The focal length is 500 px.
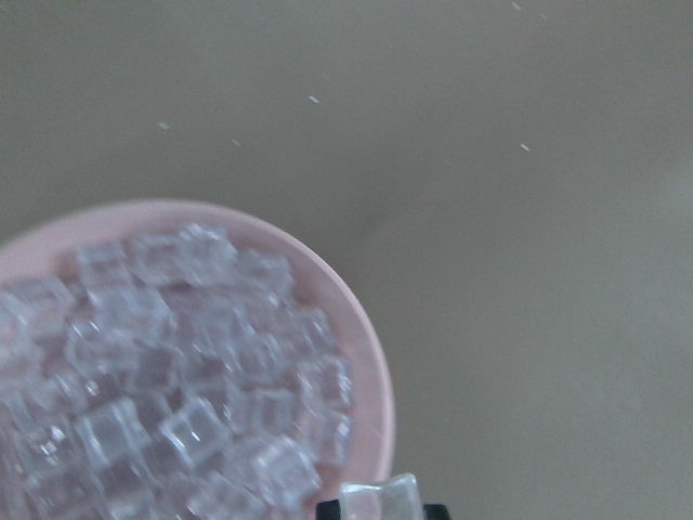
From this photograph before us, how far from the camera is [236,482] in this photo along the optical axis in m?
0.23

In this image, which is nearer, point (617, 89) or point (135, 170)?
point (135, 170)

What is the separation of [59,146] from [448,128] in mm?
247

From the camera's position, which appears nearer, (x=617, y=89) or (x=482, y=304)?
(x=482, y=304)

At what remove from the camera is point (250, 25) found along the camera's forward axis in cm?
34.0

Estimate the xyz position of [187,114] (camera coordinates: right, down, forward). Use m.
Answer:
(-0.101, -0.094, 0.319)

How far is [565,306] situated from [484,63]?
0.586 feet

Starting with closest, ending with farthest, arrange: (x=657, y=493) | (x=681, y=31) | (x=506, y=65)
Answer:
(x=657, y=493)
(x=506, y=65)
(x=681, y=31)

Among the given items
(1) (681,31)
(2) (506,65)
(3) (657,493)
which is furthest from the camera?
(1) (681,31)

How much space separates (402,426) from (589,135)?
24.1 centimetres

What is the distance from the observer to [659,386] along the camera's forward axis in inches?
12.68

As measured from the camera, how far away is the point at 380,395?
24.2cm

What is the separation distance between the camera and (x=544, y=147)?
1.147ft

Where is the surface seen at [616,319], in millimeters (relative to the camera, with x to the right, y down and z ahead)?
(176, 37, 329)

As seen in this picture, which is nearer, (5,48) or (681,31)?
(5,48)

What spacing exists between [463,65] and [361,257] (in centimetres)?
16.0

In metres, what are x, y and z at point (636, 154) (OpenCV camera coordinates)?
(0.207, -0.078, 0.359)

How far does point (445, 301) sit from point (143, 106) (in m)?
0.23

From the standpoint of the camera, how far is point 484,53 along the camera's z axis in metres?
0.36

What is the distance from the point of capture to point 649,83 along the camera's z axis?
0.38 meters

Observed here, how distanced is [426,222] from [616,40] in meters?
0.22

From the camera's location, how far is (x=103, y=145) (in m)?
0.31

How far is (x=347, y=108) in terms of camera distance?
1.101 ft
